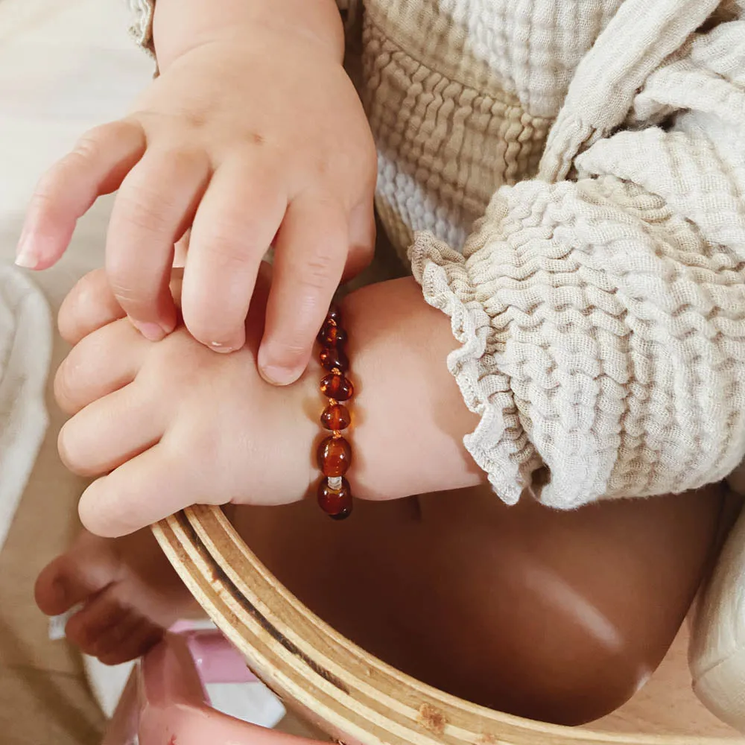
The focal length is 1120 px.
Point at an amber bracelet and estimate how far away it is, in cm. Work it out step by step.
Position in the image: (334, 420)
Opposite edges: (333, 305), (336, 518)
Size in pixels = sqrt((336 - 333)^2 + (518 - 305)^2) = 213 px
True size: about 4.3 cm
Depth = focal length * true size / size in pixels = 1120 * 4.3 / 213 = 22.6 cm
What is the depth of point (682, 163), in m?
0.218
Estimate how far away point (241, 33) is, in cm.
24.0
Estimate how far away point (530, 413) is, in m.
0.214
